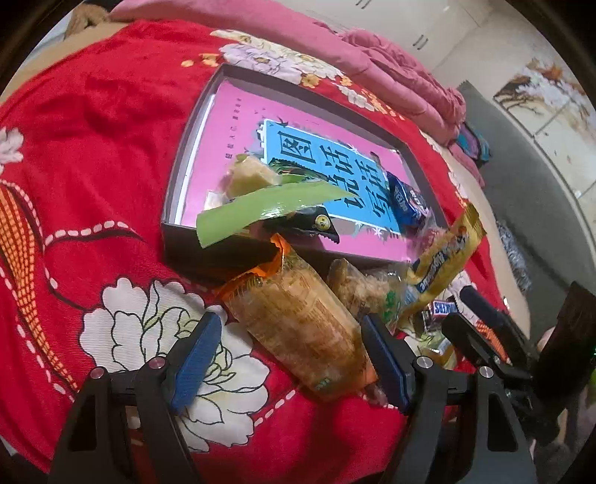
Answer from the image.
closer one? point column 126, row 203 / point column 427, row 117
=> point column 126, row 203
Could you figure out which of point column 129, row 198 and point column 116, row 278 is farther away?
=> point column 129, row 198
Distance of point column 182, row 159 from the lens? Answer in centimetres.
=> approx. 12.5 centimetres
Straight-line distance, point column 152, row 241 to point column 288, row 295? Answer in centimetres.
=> approx. 7.9 centimetres
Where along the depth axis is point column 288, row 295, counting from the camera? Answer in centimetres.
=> approx. 10.1 centimetres
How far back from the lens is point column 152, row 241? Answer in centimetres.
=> approx. 10.9 centimetres
